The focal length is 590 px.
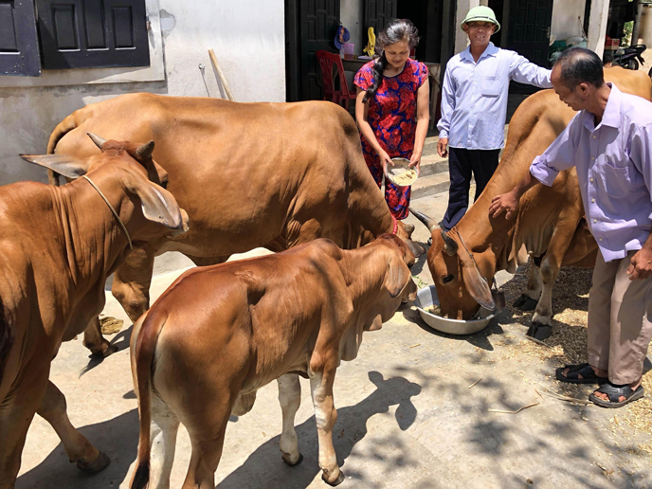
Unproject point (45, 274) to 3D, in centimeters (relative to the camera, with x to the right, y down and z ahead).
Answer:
(-128, 14, 275)

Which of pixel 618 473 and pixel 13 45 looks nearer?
pixel 618 473

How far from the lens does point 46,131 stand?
5098 mm

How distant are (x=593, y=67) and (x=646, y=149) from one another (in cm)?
56

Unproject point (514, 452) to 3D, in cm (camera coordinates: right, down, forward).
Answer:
(113, 125, 354)

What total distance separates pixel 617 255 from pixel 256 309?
2.37 m

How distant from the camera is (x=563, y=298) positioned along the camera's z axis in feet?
18.7

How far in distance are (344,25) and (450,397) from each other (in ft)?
26.7

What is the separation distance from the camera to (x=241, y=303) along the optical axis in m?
2.65

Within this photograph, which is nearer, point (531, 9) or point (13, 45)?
point (13, 45)

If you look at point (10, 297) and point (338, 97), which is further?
point (338, 97)

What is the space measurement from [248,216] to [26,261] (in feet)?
5.74

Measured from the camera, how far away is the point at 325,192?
4.36 meters

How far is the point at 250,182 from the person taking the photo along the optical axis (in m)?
4.17

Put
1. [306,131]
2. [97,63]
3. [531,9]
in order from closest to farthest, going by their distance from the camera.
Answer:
[306,131] → [97,63] → [531,9]

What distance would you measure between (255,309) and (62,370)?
2351 millimetres

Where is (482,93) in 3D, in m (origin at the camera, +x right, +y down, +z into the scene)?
(1.46, -1.40, 5.47)

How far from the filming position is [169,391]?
2475 millimetres

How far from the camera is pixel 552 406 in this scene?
3996 millimetres

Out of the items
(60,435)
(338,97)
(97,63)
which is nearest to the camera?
(60,435)

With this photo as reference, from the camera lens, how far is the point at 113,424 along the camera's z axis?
379 cm

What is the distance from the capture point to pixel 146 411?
247 cm

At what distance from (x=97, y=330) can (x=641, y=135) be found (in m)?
3.87
